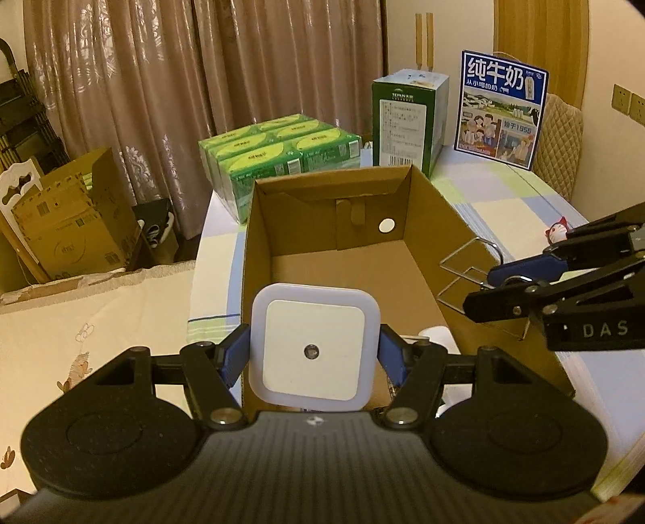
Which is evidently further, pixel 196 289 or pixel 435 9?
pixel 435 9

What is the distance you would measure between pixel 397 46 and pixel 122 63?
4.352 ft

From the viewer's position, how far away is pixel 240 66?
1.188 metres

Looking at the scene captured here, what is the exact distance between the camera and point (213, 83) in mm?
1169

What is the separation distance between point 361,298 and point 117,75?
5.363 feet

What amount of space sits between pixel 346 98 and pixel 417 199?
4.012 feet

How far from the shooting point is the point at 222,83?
1177mm

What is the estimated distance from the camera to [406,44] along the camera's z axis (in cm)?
100.8

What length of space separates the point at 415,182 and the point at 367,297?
0.926 ft

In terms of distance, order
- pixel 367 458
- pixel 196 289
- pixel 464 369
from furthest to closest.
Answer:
pixel 196 289
pixel 464 369
pixel 367 458

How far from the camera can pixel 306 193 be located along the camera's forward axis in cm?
38.6

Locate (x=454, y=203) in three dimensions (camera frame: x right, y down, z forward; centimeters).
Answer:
(27.0, -10.1, 53.4)

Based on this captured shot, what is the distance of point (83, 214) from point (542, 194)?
52.55 inches

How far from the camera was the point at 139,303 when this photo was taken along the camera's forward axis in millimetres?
762

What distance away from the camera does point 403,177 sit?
38.2 centimetres

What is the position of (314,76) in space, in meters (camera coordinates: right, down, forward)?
(-0.003, -0.872, 1.285)

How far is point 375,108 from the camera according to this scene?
0.540 metres

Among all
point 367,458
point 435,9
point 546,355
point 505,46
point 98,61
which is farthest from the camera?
point 98,61

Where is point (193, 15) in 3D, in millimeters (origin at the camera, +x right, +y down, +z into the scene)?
(-561, -1106, 964)

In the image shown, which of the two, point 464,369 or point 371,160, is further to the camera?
point 371,160

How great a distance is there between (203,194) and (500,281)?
1673 mm

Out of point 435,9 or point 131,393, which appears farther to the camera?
point 435,9

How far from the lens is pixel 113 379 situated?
71 mm
